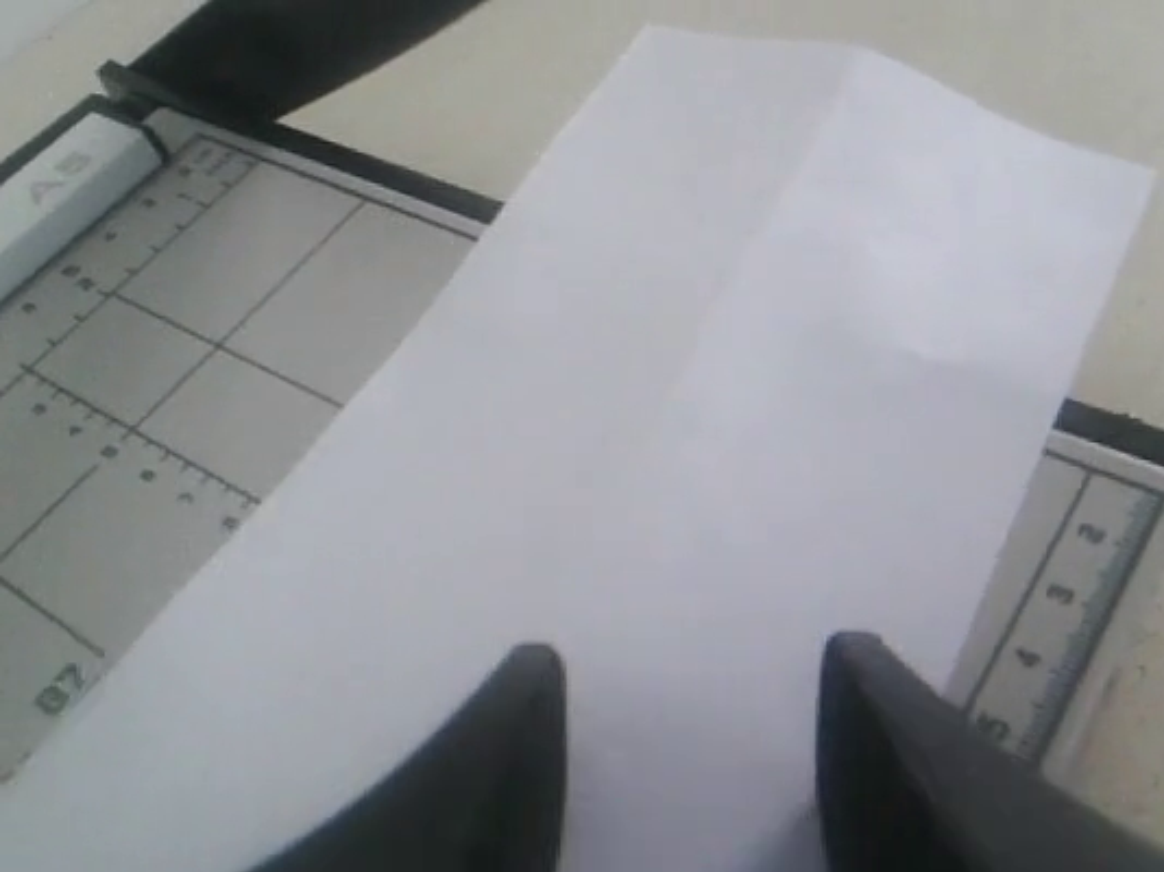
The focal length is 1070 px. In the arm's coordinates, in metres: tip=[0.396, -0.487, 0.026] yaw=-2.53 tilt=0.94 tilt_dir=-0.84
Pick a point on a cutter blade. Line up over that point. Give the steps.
Cutter blade: pixel (308, 33)
Where the gripper would land: (715, 774)
Offset right in the image ≈ -0.067 m
Offset up in the image ≈ 0.126 m
Image right, in the arm's axes = (cos(yaw), sin(yaw)) = (cos(-2.53), sin(-2.53)) = (-0.819, -0.574)
Image up, in the arm's axes = (-sin(yaw), cos(yaw)) = (0.574, -0.819)
Move = offset right × image right + offset up × image up = -0.067 × (-0.819, -0.574) + 0.126 × (0.574, -0.819) = (0.127, -0.065) m
Target = tip + move = (0.396, -0.487) + (0.127, -0.065) = (0.523, -0.552) m
Length of the move = √(0.127² + (-0.065)²) = 0.143 m
Already lined up (within 0.02 m)? 0.143 ≥ 0.02, so no
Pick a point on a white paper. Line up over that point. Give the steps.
White paper: pixel (720, 437)
Where the gripper would land: (715, 774)
Offset right in the image ≈ 0.000 m
Offset up in the image ≈ 0.051 m
Image right, in the arm's axes = (cos(yaw), sin(yaw)) = (cos(-2.53), sin(-2.53)) = (-0.819, -0.574)
Image up, in the arm's axes = (-sin(yaw), cos(yaw)) = (0.574, -0.819)
Move = offset right × image right + offset up × image up = 0.000 × (-0.819, -0.574) + 0.051 × (0.574, -0.819) = (0.029, -0.042) m
Target = tip + move = (0.396, -0.487) + (0.029, -0.042) = (0.425, -0.529) m
Length of the move = √(0.029² + (-0.042)²) = 0.051 m
Already lined up (within 0.02 m)? 0.051 ≥ 0.02, so no
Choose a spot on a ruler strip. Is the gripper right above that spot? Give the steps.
Ruler strip: pixel (1069, 613)
Where the gripper would land: (715, 774)
Offset right in the image ≈ 0.044 m
Offset up in the image ≈ 0.021 m
Image right, in the arm's axes = (cos(yaw), sin(yaw)) = (cos(-2.53), sin(-2.53)) = (-0.819, -0.574)
Image up, in the arm's axes = (-sin(yaw), cos(yaw)) = (0.574, -0.819)
Move = offset right × image right + offset up × image up = 0.044 × (-0.819, -0.574) + 0.021 × (0.574, -0.819) = (-0.024, -0.042) m
Target = tip + move = (0.396, -0.487) + (-0.024, -0.042) = (0.372, -0.529) m
Length of the move = √((-0.024)² + (-0.042)²) = 0.048 m
Lined up (within 0.02 m)? 0.048 ≥ 0.02, so no
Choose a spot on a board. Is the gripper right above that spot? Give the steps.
Board: pixel (199, 328)
Where the gripper would land: (715, 774)
Offset right in the image ≈ -0.094 m
Offset up in the image ≈ 0.089 m
Image right, in the arm's axes = (cos(yaw), sin(yaw)) = (cos(-2.53), sin(-2.53)) = (-0.819, -0.574)
Image up, in the arm's axes = (-sin(yaw), cos(yaw)) = (0.574, -0.819)
Move = offset right × image right + offset up × image up = -0.094 × (-0.819, -0.574) + 0.089 × (0.574, -0.819) = (0.128, -0.019) m
Target = tip + move = (0.396, -0.487) + (0.128, -0.019) = (0.524, -0.506) m
Length of the move = √(0.128² + (-0.019)²) = 0.129 m
Lined up (within 0.02 m)? 0.129 ≥ 0.02, so no
